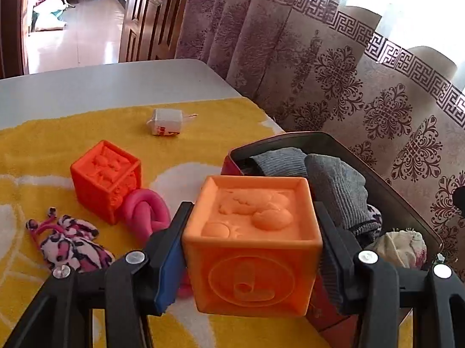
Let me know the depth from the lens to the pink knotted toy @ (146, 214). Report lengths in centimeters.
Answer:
22.2 centimeters
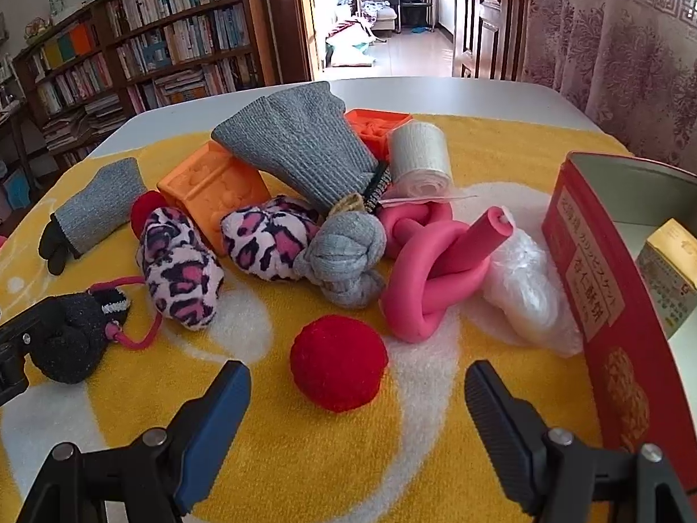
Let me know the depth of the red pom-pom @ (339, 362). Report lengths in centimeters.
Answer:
13.1 centimeters
